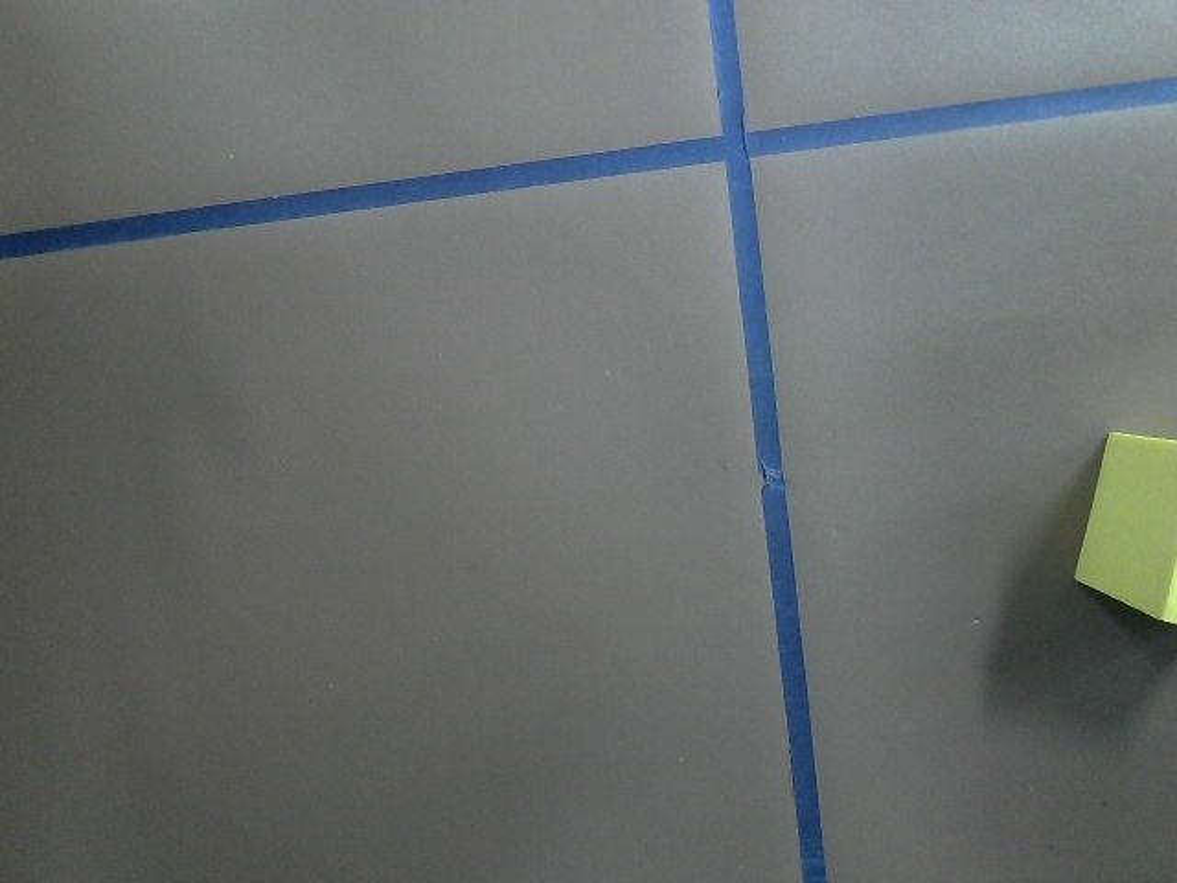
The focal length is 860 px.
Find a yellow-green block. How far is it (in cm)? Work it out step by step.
Pixel: (1131, 525)
Endpoints: (1125, 433), (1125, 604)
Size in the image = 604 - 433 = 171 px
Physical size ~ 6.8 cm
Distance = focal length * physical size / size in the image = 860 * 6.8 / 171 = 34.2 cm
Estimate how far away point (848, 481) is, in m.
0.352
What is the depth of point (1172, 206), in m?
0.339
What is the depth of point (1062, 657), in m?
0.354
